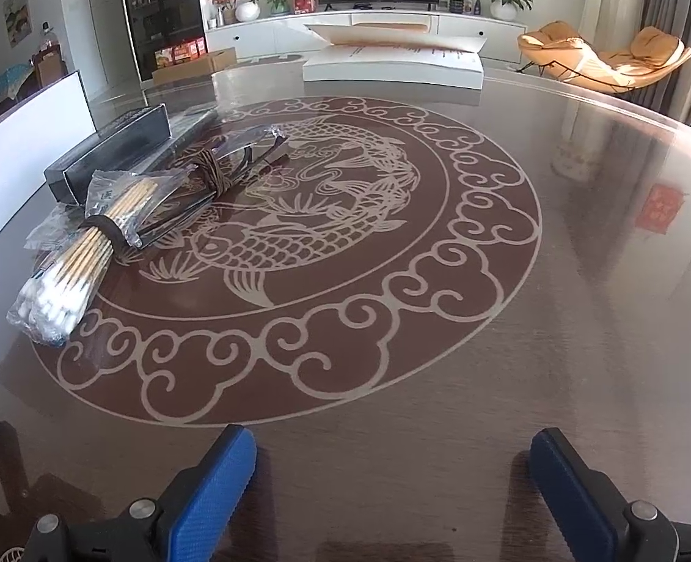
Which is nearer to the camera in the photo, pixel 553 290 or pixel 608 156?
pixel 553 290

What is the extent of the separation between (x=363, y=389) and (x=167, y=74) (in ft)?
10.621

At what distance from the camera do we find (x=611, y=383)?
11.5 cm

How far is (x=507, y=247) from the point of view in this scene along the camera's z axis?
0.563 ft

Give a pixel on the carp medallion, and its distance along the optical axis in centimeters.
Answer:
[322,249], 17.9 centimeters

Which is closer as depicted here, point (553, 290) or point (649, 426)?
point (649, 426)

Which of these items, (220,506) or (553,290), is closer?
(220,506)

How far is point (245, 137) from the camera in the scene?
28.5 centimetres

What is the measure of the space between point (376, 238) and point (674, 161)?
1.143ft

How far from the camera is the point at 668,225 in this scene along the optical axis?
18.6 centimetres

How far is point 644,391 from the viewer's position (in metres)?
0.110

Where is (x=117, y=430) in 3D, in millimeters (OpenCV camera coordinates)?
(-92, 55, 120)

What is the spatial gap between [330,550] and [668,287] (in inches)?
8.02

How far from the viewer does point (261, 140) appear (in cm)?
27.8

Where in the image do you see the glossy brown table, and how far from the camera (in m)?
(628, 306), 0.140 m

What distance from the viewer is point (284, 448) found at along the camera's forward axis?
113 mm

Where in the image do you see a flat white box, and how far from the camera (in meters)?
(393, 63), 0.361 meters

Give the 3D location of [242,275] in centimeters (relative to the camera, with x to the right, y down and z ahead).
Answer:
(-4.8, -0.3, 17.1)

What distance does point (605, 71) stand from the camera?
1248 mm

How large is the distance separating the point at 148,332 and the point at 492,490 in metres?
0.152
